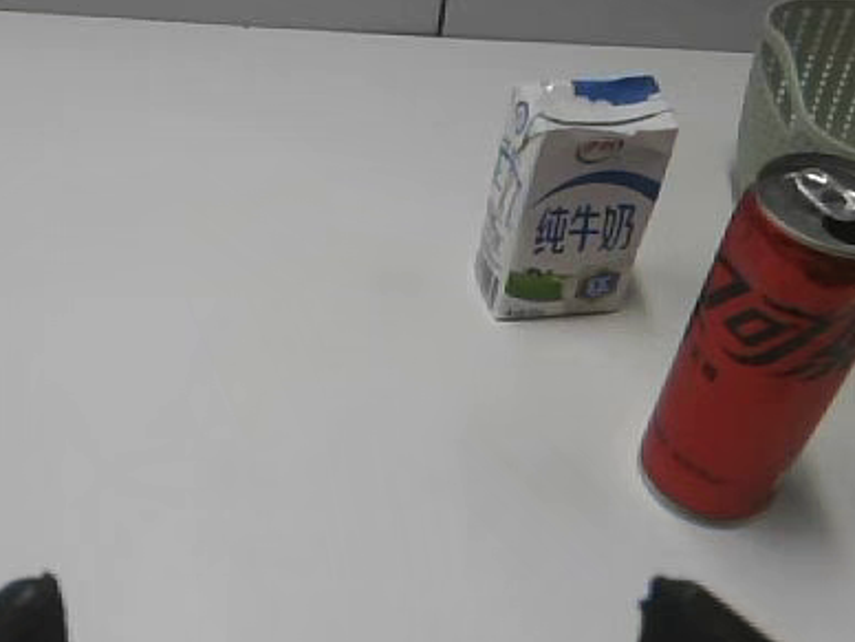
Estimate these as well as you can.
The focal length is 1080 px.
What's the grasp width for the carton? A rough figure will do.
7 cm

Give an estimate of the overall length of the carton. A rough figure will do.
11 cm

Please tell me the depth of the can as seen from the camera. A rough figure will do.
37 cm

